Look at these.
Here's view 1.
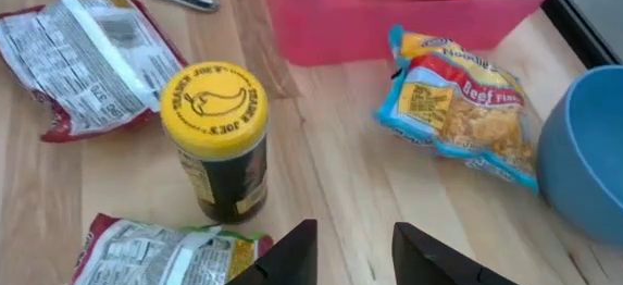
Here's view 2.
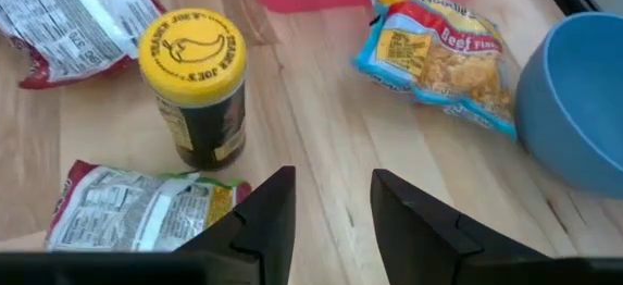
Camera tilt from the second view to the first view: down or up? up
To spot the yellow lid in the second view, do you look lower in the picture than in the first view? no
